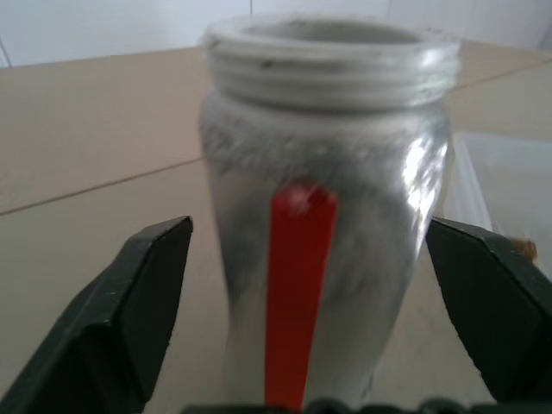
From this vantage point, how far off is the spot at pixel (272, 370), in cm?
about 7.3 cm

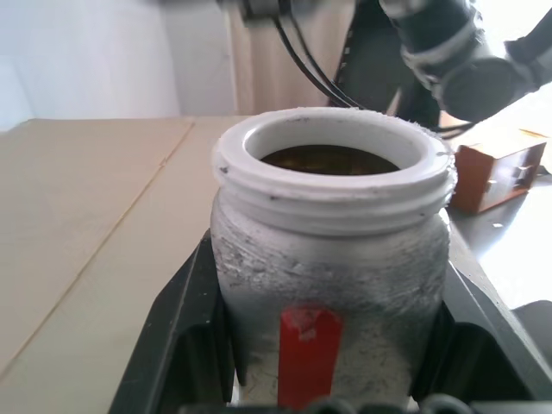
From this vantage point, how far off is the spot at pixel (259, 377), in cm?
about 6.8 cm

